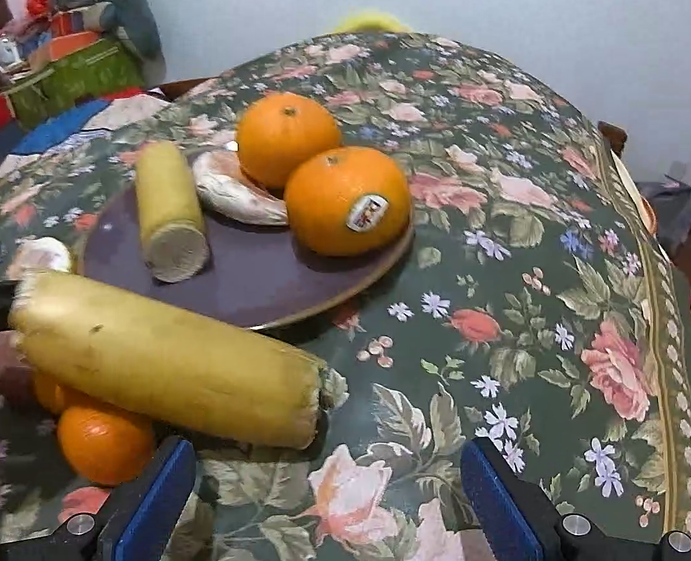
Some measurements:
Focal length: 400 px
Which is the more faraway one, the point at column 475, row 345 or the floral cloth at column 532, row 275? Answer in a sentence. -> Of the point at column 475, row 345 and the floral cloth at column 532, row 275, the more distant from the viewpoint is the floral cloth at column 532, row 275.
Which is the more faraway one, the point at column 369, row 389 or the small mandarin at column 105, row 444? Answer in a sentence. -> Of the point at column 369, row 389 and the small mandarin at column 105, row 444, the more distant from the viewpoint is the point at column 369, row 389.
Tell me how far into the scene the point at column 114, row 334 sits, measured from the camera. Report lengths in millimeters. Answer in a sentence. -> The point at column 114, row 334 lies at roughly 103 mm from the camera.
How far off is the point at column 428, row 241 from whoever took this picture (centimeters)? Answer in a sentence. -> Along the camera's viewing axis, the point at column 428, row 241 is 21.6 cm out.
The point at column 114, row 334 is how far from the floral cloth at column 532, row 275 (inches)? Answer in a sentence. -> The distance of the floral cloth at column 532, row 275 from the point at column 114, row 334 is about 8.0 in.
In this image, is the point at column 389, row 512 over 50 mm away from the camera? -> Yes.
